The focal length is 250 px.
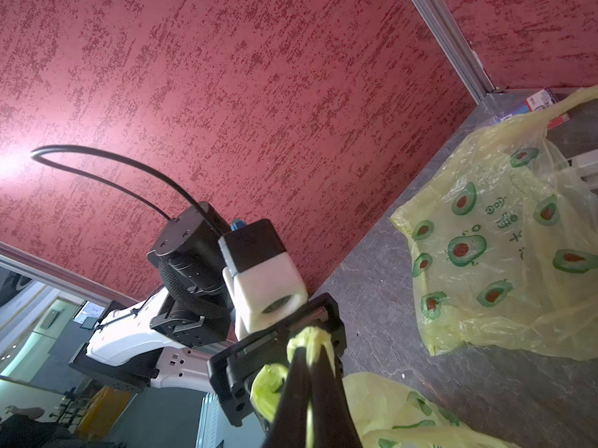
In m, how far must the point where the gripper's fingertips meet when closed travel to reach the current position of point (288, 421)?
0.033

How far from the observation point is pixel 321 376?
3.09 inches

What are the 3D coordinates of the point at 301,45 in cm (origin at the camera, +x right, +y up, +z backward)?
(0.5, 36.4, -54.4)

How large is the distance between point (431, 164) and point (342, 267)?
35.0cm

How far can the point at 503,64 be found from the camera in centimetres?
55.0

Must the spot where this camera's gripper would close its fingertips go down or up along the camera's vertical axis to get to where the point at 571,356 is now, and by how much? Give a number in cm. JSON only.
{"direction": "down", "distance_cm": 9.3}

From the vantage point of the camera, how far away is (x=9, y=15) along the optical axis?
1.475ft

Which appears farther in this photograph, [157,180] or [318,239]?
[318,239]

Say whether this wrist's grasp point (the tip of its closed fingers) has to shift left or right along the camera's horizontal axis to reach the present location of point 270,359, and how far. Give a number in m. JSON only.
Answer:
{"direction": "left", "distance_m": 0.022}

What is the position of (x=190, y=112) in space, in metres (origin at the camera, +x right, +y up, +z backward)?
(-0.240, 0.231, -0.561)

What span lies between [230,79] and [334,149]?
28.6 centimetres

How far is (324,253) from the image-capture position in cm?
77.7

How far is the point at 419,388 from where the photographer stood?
0.414 m

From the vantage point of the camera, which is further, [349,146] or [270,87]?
[349,146]

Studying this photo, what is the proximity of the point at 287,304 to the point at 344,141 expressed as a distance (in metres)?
0.577

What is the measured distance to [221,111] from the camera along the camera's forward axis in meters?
0.569

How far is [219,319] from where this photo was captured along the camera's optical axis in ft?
0.895

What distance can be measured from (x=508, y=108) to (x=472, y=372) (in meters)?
0.516

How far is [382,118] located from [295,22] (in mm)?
289

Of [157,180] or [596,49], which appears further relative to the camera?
[157,180]

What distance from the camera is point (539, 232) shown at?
366mm

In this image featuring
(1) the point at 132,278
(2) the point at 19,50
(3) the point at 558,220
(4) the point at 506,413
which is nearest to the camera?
(4) the point at 506,413

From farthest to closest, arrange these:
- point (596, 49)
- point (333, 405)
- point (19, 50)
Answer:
point (19, 50) → point (596, 49) → point (333, 405)

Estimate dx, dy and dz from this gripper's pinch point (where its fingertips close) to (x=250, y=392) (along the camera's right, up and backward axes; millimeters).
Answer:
(-33, -50, -65)

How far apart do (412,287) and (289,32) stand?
22.21 inches

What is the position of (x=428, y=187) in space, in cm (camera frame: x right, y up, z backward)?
(29.4, 7.7, -56.2)

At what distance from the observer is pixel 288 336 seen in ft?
0.597
